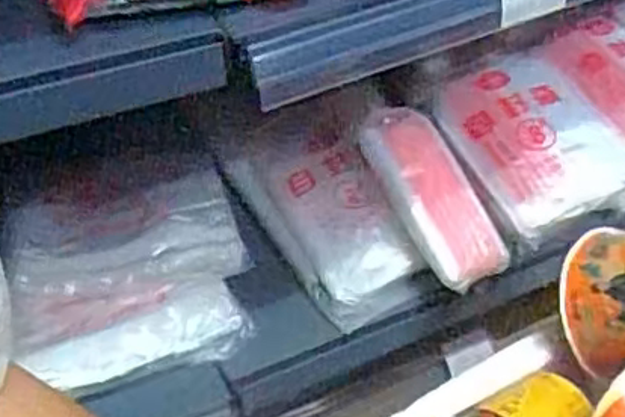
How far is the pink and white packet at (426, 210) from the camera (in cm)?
89.4
